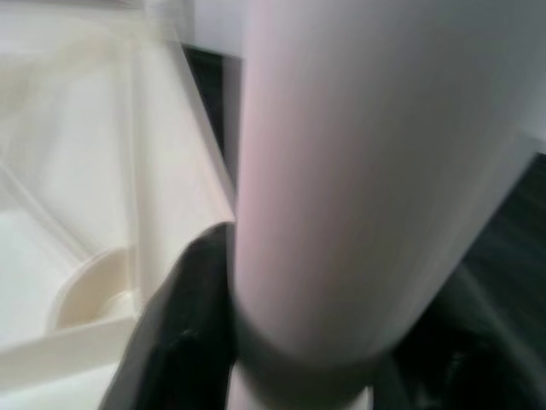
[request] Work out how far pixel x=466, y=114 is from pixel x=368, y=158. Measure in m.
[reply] 0.017m.
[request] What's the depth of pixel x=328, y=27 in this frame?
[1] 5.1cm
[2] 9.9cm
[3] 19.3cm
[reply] 1
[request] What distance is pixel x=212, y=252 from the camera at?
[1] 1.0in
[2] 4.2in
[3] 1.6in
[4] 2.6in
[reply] 4
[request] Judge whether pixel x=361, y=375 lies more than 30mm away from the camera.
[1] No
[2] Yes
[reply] 2
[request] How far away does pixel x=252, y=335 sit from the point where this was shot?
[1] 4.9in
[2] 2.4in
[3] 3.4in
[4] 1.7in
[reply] 2
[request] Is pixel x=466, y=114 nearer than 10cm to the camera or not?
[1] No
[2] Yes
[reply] 2
